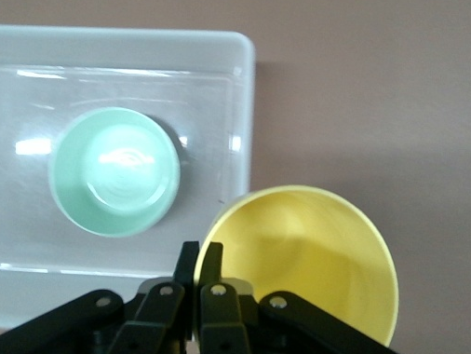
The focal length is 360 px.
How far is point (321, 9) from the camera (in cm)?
38.0
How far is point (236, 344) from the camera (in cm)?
8.6
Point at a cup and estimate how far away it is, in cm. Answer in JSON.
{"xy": [309, 263], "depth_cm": 19.1}
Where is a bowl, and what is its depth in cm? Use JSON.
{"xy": [115, 171], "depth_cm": 37.8}
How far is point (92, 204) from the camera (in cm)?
36.9
